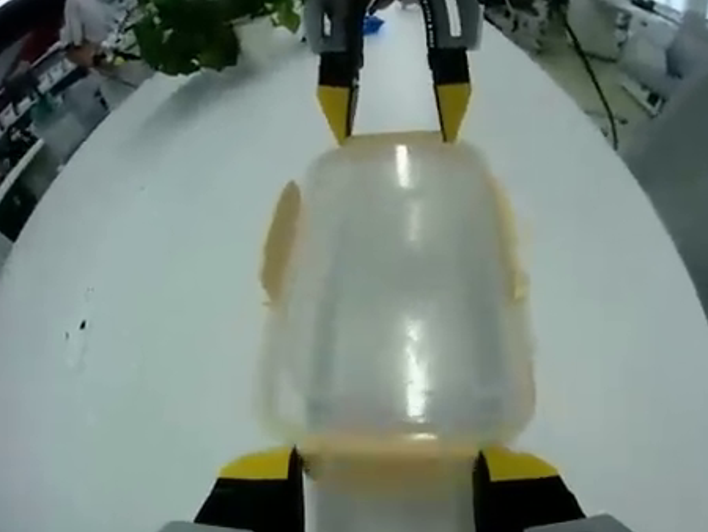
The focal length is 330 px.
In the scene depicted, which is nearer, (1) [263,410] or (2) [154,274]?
(1) [263,410]

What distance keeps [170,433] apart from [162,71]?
2.258ft

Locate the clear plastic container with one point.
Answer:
(398,307)

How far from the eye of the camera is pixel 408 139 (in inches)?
8.03

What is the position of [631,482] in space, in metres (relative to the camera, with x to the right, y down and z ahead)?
(0.159, 0.124, 0.111)

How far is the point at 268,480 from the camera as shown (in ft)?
0.26

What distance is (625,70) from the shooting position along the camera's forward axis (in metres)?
2.01

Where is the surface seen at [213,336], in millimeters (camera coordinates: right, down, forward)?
(-104, 49, 226)

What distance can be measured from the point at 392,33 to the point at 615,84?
2.69 meters

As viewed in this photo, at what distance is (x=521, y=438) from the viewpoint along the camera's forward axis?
5.84 inches

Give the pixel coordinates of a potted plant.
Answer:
(211, 2)

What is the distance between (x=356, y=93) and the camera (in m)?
0.20

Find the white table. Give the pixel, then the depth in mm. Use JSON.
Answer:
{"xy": [109, 323], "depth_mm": 258}

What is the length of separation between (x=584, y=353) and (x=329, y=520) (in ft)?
0.60

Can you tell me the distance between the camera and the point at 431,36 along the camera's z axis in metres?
0.15

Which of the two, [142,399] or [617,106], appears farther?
[617,106]

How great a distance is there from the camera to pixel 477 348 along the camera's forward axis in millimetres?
159

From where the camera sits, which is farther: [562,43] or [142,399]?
[562,43]

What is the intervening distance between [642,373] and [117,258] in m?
0.49

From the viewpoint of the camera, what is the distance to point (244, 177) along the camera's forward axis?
1.101ft
